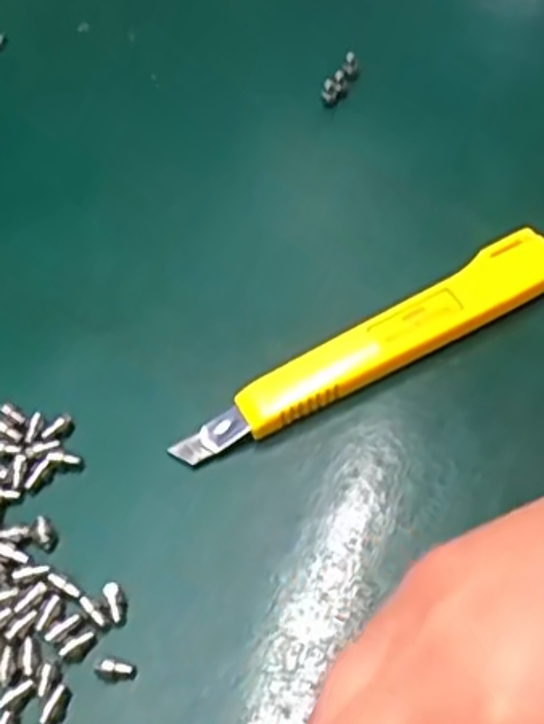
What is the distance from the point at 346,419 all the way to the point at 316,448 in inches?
0.50

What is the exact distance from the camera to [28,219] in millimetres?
338

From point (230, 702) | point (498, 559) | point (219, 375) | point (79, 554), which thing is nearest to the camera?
point (498, 559)

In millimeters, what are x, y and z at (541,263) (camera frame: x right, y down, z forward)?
(87, -32, 287)

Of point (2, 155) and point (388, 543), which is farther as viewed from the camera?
point (2, 155)

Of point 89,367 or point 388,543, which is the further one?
point 89,367

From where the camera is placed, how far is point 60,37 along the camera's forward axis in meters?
0.391

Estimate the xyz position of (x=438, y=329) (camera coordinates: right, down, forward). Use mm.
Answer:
(51, -10, 277)

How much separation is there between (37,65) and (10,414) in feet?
0.577

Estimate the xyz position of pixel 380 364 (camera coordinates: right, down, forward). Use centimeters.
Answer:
(3.3, 0.1, 27.3)

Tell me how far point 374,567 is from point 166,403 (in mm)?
83

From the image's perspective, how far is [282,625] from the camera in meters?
0.243

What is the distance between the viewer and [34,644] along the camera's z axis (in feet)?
0.799

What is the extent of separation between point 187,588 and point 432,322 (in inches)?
4.20

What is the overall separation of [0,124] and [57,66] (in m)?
0.037

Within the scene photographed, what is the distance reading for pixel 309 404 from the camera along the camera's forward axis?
0.887ft

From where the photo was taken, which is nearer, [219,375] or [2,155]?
[219,375]

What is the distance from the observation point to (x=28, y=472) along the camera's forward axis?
0.891ft

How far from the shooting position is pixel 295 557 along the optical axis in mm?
254

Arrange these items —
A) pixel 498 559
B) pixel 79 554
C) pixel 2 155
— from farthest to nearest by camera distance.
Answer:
1. pixel 2 155
2. pixel 79 554
3. pixel 498 559

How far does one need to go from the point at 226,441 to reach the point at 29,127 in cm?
17.7

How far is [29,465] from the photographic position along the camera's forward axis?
27.3 cm

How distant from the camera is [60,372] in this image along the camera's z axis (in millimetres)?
294
